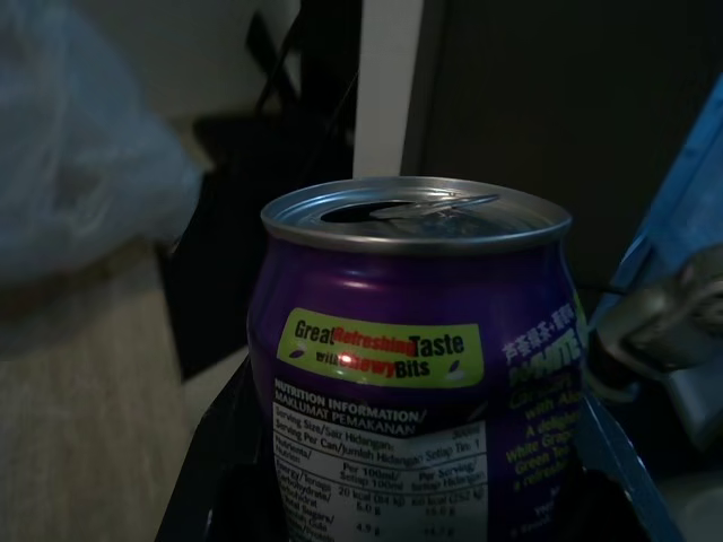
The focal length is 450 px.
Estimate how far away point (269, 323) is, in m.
0.062
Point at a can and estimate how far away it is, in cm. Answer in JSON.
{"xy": [418, 339], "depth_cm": 5.5}
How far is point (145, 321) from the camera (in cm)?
25.5
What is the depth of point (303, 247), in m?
0.060
